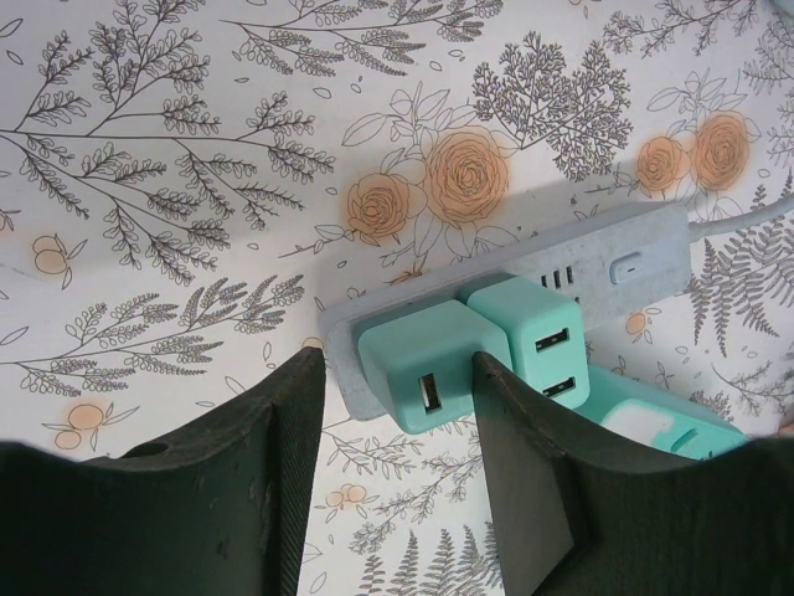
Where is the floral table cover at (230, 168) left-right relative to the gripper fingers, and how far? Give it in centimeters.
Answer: 6.3 cm left.
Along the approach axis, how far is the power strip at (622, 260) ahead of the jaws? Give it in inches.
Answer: About 2.7 in.
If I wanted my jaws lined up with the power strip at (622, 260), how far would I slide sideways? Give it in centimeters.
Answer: 9.9 cm right.
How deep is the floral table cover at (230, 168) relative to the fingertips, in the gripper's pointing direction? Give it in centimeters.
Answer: About 7.1 cm.
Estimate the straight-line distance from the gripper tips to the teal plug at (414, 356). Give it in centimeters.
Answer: About 0.8 cm.
